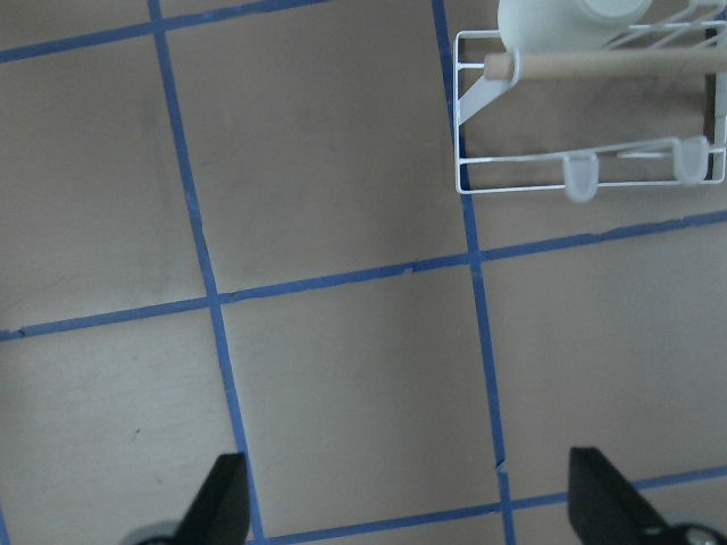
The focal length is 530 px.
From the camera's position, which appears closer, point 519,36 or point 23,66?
point 519,36

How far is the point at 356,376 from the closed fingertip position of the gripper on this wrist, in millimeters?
326

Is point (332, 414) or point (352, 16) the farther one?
point (332, 414)

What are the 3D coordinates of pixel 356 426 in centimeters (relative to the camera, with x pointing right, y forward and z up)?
(-1.3, 48.8, -14.6)

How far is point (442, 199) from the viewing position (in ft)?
1.515

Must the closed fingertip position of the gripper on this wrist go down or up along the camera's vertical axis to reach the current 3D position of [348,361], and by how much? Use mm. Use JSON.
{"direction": "down", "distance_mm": 25}

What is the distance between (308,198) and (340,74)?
0.109 metres

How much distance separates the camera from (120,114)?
0.451 meters

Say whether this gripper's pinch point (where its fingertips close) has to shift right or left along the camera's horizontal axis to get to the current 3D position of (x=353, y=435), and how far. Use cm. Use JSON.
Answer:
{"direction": "left", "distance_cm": 2.6}

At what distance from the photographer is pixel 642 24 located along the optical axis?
1.455 feet

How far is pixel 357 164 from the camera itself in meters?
0.458

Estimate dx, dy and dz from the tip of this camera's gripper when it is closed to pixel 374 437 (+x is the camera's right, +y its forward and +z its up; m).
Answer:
(-0.007, 0.330, -0.097)

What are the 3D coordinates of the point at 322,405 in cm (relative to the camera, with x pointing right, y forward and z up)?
(-4.5, 48.6, -12.7)

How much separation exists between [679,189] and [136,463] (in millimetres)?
554

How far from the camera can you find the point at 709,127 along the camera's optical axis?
454mm

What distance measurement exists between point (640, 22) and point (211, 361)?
0.477 metres

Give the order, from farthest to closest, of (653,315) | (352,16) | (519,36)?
(653,315), (352,16), (519,36)

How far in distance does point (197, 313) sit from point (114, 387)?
0.105 metres

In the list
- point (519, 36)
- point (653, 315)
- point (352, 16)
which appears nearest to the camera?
point (519, 36)

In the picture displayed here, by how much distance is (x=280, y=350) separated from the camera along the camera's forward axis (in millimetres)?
479

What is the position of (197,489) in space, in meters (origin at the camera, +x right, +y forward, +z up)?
(-0.164, 0.495, -0.209)

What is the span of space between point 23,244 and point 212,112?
0.680 ft

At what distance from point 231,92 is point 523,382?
0.366 metres

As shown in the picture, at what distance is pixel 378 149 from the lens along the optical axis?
456mm

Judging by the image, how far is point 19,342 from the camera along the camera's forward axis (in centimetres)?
47.6

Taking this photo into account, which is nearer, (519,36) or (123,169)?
(519,36)

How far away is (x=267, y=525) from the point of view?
500 millimetres
